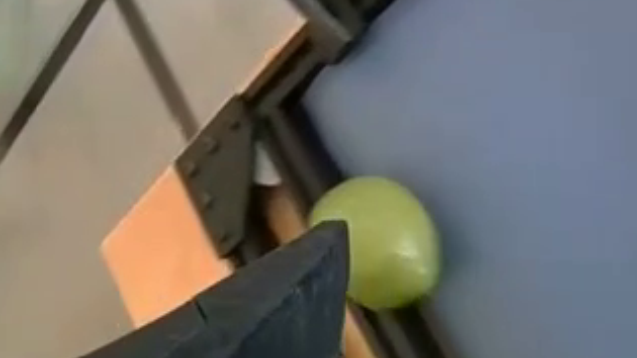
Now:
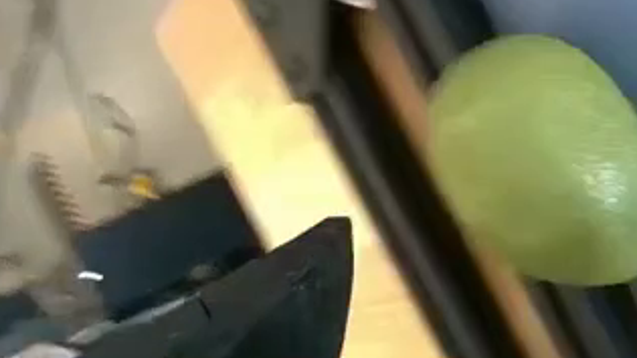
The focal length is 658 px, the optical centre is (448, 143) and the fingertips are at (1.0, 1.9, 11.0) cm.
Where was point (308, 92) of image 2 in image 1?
[232, 245]
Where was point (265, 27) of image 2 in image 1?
[204, 211]
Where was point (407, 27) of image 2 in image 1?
[300, 189]
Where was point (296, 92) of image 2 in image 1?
[222, 249]
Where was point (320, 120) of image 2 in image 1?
[236, 266]
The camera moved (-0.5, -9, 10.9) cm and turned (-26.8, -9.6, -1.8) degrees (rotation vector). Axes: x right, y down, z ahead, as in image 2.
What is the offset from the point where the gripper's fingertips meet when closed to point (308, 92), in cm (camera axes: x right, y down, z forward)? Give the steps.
In image 1: (232, 245)
Lens distortion: small
Corrected for the turn = (232, 245) rotated by (26.8, 9.6, 1.8) degrees = (346, -74)
Parallax in y = -74 - 92 = -166 px
Pixels from centre = -74 - 143 = -217 px
Depth = (focal length * move down - pixels from centre * move ahead) / parallax = (658 * (-9) - (-217) * 10.9) / (-166) = (-5922 - (-2365.3)) / (-166) = -3556.7 / (-166) = 21.4 cm
Right of the camera = (x - centre x) * depth / focal length = (308 - 448) * 21.4 / 658 = -4.6 cm
Down from the camera = (y - centre y) * depth / focal length = (92 - 143) * 21.4 / 658 = -1.7 cm
Offset = (right, down, depth) - fingertips = (-4.6, -1.7, 21.4) - (1.0, 1.9, 11.0) = (-5.6, -3.6, 10.4) cm
Between the fingers? no
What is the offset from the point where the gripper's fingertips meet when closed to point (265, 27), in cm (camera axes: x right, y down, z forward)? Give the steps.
In image 1: (204, 211)
Lens distortion: small
Corrected for the turn = (204, 211) rotated by (26.8, 9.6, 1.8) degrees = (316, -111)
Parallax in y = -111 - 27 = -138 px
Pixels from centre = -111 - 143 = -254 px
Depth = (focal length * move down - pixels from centre * move ahead) / parallax = (658 * (-9) - (-254) * 10.9) / (-138) = (-5922 - (-2768.6)) / (-138) = -3153.4 / (-138) = 22.9 cm
Right of the camera = (x - centre x) * depth / focal length = (265 - 448) * 22.9 / 658 = -6.4 cm
Down from the camera = (y - centre y) * depth / focal length = (27 - 143) * 22.9 / 658 = -4.0 cm
Offset = (right, down, depth) - fingertips = (-6.4, -4.0, 22.9) - (1.0, 1.9, 11.0) = (-7.4, -5.9, 11.9) cm
Between the fingers? no
